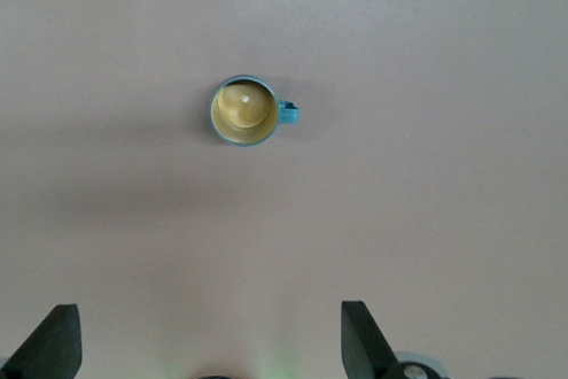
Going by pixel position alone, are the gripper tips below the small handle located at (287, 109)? Yes.
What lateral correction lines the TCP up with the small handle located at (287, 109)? 76 millimetres to the right.
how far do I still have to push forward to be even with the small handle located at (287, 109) 422 millimetres.
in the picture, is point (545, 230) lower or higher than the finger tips Higher.
